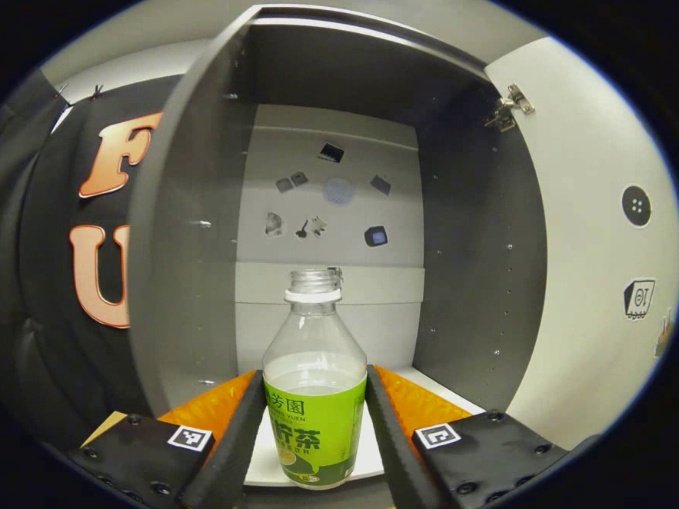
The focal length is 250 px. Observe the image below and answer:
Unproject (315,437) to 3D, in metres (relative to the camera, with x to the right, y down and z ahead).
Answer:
(-0.010, 0.115, 0.100)

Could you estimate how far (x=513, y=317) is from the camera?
0.802ft

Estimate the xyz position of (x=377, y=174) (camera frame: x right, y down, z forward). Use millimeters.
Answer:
(76, -176, 451)

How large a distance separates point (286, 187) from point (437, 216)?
27.3 centimetres

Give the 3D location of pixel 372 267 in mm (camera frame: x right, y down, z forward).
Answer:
(56, 26, 413)

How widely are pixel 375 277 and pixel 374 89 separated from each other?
0.405m

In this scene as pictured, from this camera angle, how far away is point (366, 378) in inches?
5.10

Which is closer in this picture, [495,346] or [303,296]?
[303,296]

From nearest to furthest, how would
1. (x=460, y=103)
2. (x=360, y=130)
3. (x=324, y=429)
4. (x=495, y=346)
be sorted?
(x=324, y=429), (x=495, y=346), (x=460, y=103), (x=360, y=130)

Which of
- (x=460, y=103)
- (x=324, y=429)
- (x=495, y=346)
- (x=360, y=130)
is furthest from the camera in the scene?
(x=360, y=130)

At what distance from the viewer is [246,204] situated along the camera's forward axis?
0.384 meters

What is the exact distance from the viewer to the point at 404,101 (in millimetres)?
397

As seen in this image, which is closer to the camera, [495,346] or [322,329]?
[322,329]

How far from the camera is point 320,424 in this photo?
0.100m

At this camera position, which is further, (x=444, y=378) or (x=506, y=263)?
(x=444, y=378)

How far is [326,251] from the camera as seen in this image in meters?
0.405

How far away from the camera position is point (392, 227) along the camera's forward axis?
440 mm

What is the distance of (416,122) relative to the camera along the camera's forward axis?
18.34 inches

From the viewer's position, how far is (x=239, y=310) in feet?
1.176

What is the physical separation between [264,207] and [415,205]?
284mm

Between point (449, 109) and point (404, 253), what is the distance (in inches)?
13.35

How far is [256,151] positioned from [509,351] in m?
0.534

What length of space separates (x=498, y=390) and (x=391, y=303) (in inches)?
9.91
